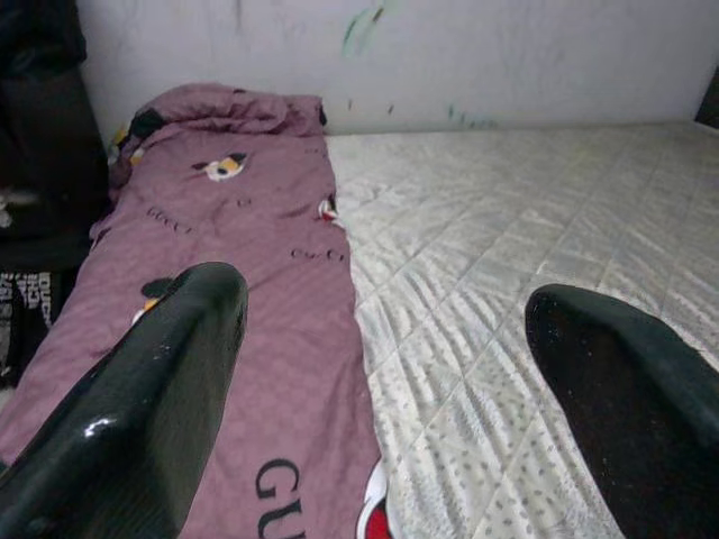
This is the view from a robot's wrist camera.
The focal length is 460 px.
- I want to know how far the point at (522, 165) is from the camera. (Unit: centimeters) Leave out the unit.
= 118.7
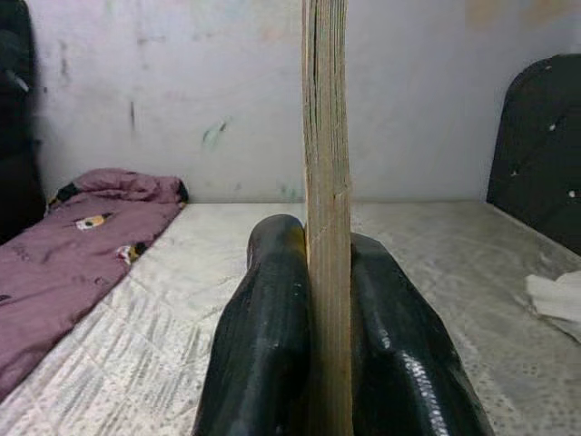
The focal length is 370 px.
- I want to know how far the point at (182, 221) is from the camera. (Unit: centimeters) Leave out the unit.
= 134.4
